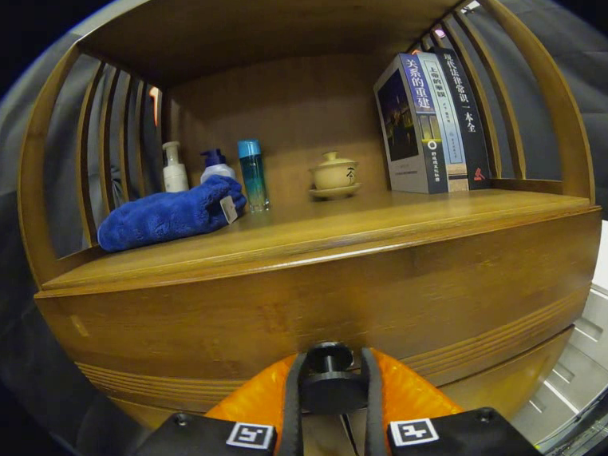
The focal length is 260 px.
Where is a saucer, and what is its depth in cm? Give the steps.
Location: (333, 192)
Edges: (312, 195), (357, 189)
Size in the image = sqrt((357 - 312)^2 + (195 - 189)^2) = 45 px
Real size ≈ 7.8 cm
Depth = focal length * real size / size in the image = 260 * 7.8 / 45 = 45.1 cm
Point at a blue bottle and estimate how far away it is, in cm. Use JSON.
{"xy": [251, 163], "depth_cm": 43.5}
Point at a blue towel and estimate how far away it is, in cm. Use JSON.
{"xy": [166, 216], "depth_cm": 24.4}
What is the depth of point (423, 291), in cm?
15.1
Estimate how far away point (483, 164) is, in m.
0.316
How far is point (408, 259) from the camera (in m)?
0.144
